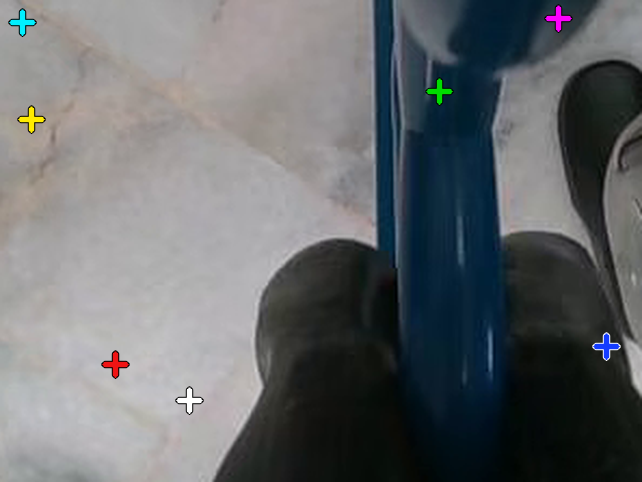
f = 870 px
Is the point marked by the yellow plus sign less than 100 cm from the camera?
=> Yes.
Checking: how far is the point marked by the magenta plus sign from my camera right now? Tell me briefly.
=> 7.3 cm from the camera.
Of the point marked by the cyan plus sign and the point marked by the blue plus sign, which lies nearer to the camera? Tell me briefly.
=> The point marked by the blue plus sign, by the look of it.
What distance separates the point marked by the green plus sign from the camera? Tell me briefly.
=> About 6.9 cm from the camera.
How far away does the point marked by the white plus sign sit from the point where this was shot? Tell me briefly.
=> 66.6 cm from the camera.
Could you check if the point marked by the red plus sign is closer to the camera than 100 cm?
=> Yes.
